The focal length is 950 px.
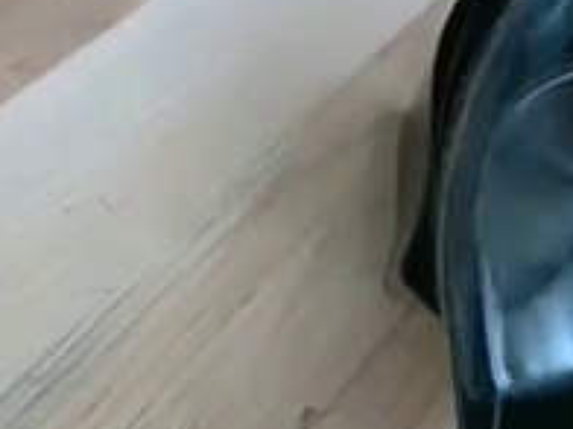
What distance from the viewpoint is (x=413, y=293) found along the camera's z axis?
0.24 m

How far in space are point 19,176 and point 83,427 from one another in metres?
0.05

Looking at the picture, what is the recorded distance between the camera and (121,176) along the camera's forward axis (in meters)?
0.21

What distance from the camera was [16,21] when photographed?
0.682 ft

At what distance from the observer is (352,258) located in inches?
9.31

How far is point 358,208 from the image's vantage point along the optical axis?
242mm

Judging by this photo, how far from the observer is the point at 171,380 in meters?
0.20

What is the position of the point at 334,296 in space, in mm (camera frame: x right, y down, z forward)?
(12, 20, 231)

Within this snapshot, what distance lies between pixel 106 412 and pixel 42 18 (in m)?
0.08

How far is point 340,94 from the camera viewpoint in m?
0.25

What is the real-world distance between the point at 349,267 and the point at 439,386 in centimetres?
4.0

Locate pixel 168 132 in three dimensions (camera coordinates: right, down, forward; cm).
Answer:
(-2.6, -1.8, 21.9)

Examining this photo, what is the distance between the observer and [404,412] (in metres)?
0.23

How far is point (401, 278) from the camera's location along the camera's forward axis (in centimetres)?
24.3

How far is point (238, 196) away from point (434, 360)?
2.62 inches

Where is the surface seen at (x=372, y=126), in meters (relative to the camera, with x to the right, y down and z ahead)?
(0.023, -0.022, 0.250)

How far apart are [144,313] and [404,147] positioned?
0.290 ft

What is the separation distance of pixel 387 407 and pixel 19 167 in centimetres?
10.2
